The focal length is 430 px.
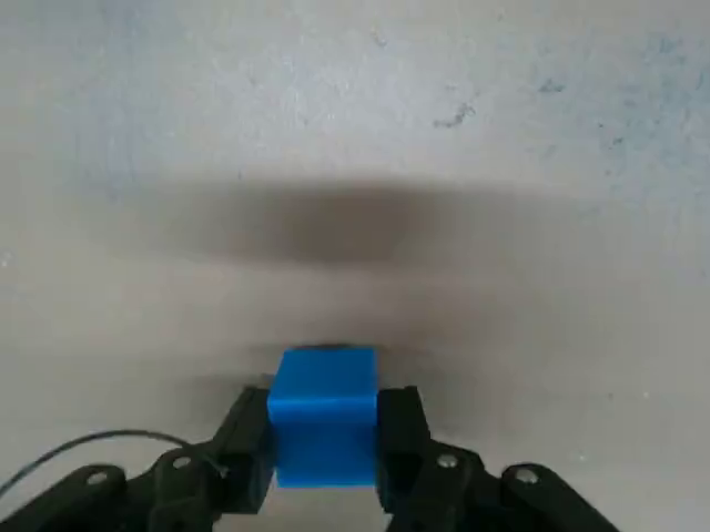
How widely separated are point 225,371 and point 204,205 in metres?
0.07

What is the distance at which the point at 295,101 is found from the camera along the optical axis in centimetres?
15.0

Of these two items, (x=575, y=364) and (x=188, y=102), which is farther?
(x=575, y=364)

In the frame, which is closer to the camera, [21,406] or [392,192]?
[392,192]

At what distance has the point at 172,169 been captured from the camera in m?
0.16

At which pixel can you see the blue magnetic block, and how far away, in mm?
(324, 418), 126 mm

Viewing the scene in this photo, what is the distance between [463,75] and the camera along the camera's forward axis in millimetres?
148

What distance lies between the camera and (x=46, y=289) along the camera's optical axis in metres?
0.17

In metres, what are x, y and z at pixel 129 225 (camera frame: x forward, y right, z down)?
(0.161, -0.086, -0.017)

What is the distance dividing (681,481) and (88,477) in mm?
234

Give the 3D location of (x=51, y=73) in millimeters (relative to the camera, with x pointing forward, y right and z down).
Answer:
(147, -106, -68)

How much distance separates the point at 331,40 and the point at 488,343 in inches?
5.03

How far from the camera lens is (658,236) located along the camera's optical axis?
16.3 centimetres

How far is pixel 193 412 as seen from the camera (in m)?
0.18

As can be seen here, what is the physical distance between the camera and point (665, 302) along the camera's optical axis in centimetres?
17.0

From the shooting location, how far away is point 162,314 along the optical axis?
0.17 metres

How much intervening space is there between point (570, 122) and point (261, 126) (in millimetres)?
110
